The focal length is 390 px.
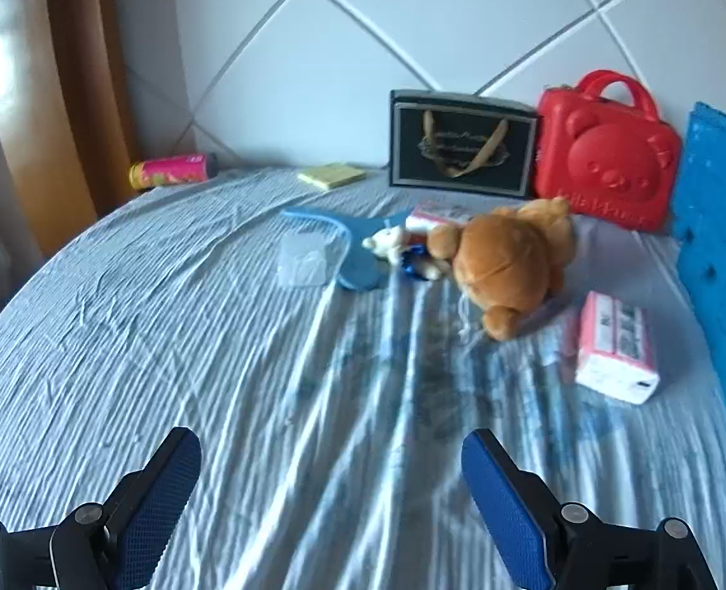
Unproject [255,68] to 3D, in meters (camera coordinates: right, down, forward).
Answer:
(-0.216, -0.485, 0.711)

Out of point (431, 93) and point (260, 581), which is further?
point (431, 93)

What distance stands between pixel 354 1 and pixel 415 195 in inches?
16.41

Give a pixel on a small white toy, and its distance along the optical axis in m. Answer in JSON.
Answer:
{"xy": [389, 242], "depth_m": 0.504}

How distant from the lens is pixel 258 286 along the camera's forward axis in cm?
48.2

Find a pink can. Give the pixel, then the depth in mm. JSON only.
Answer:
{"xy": [172, 171], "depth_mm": 746}

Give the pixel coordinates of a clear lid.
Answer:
[302,263]

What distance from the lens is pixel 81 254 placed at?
569 mm

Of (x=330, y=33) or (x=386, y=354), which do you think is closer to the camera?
(x=386, y=354)

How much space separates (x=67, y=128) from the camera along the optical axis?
2.099 feet

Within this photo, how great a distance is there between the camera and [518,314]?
399mm

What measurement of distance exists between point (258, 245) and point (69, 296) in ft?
1.017

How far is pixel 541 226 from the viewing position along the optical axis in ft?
1.382

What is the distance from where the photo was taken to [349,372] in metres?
0.371

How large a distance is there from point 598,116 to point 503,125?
177 mm

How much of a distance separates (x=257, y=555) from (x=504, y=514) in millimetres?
227

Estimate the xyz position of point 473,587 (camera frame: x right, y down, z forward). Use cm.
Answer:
(8.3, 20.1, 21.0)

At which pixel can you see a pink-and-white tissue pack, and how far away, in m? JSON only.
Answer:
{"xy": [615, 347], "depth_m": 0.328}

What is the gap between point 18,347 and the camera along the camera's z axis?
0.385m

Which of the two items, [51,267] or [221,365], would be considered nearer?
[221,365]

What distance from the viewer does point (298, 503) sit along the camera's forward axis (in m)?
0.264

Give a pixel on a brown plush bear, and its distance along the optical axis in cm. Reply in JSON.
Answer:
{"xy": [509, 266], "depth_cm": 38.5}
